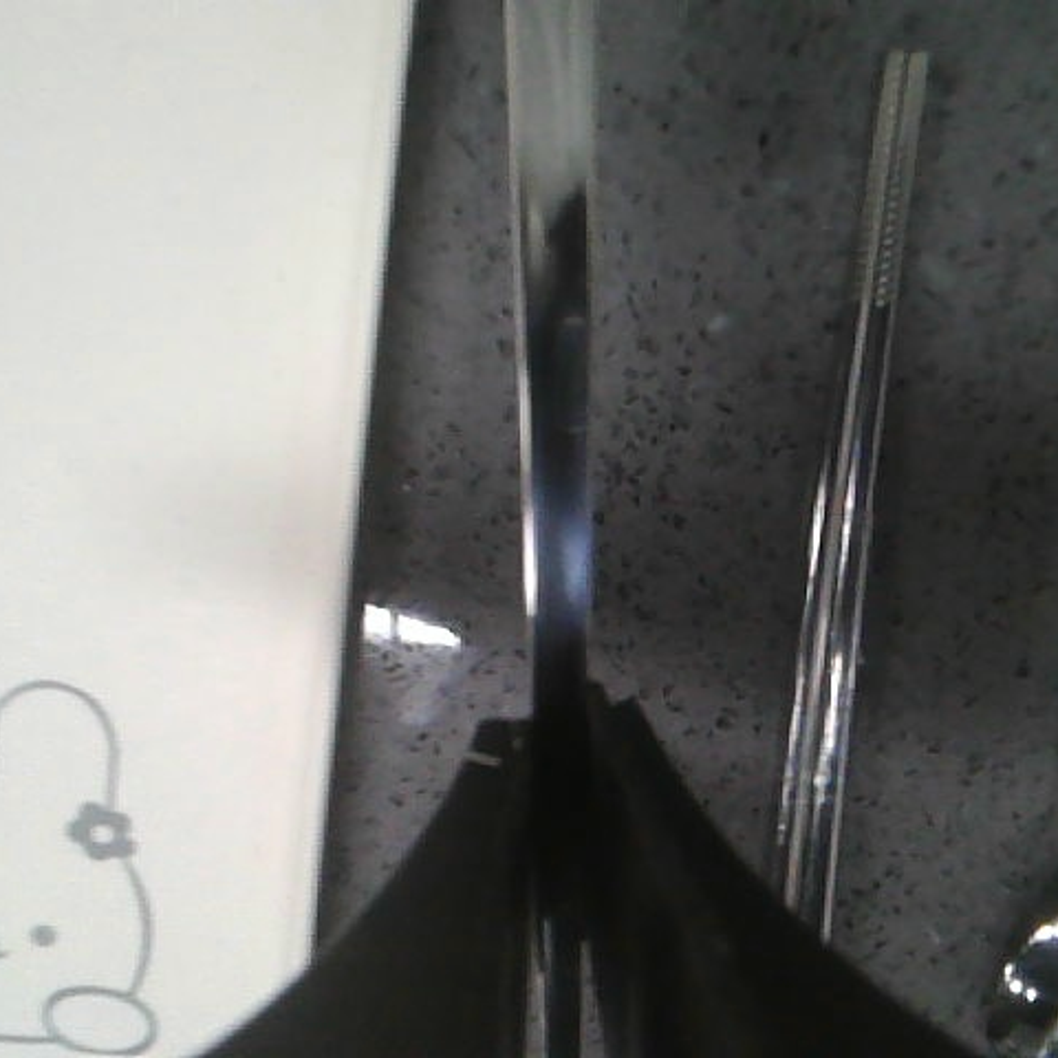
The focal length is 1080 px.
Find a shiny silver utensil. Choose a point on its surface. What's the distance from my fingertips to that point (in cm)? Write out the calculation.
Where the fingertips would meet: at (572, 801), depth ≈ 11.7 cm
Shiny silver utensil: at (838, 560), depth ≈ 19.4 cm
Forward = object depth - fingertip depth = 19.4 - 11.7 = 7.7 cm
Right of the fingertips ≈ 5.0 cm
Down from the fingertips ≈ -2.2 cm
Straight-line distance = √(forward² + right² + down²) = √(7.7² + 5.0² + (-2.2)²) = 9.4 cm
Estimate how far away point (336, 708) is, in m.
0.19
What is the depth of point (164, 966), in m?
0.20
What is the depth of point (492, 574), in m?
0.19
